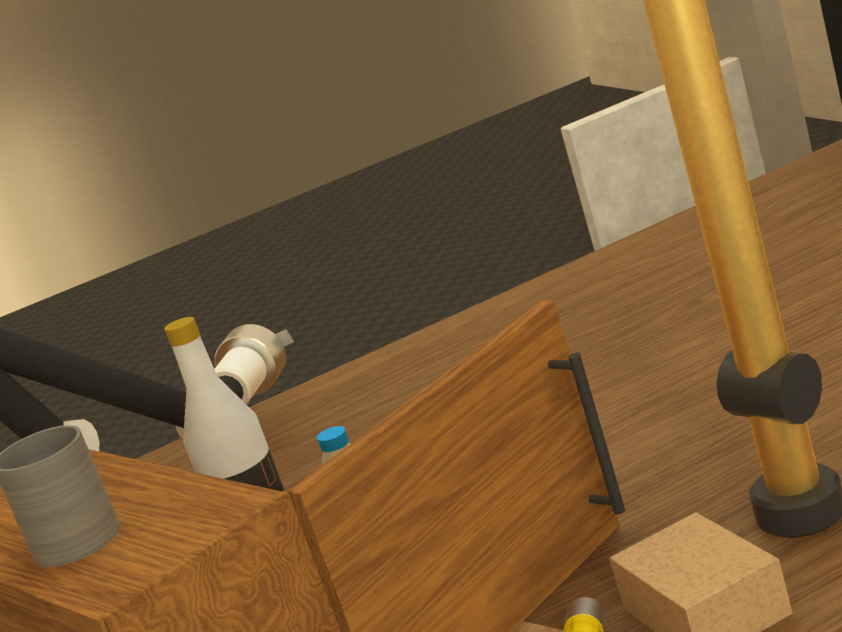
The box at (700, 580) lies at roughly 117.2 cm from the camera.
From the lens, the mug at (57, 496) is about 108.9 cm away.
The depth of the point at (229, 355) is 178.8 cm.
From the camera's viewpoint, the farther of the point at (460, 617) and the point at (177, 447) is the point at (177, 447).
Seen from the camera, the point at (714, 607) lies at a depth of 115.2 cm.
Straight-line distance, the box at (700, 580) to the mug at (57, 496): 51.0 cm.
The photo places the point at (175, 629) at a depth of 104.1 cm.
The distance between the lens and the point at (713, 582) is 116.4 cm.
